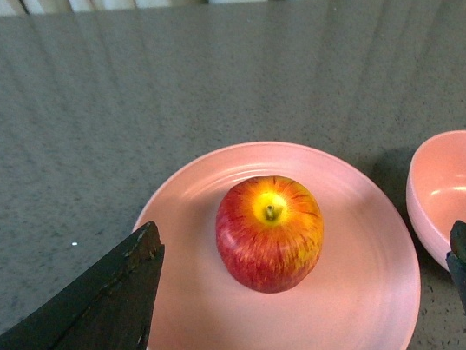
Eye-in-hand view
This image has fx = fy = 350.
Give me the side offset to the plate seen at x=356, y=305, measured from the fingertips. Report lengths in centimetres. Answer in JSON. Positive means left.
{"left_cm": -5.1}
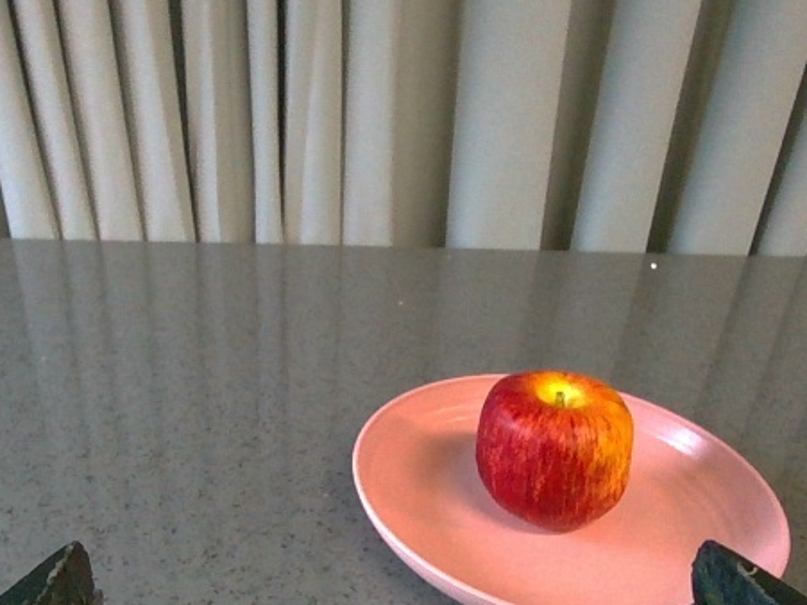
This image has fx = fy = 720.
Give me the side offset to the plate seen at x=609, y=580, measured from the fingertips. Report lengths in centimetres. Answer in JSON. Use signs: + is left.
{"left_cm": -11.9}
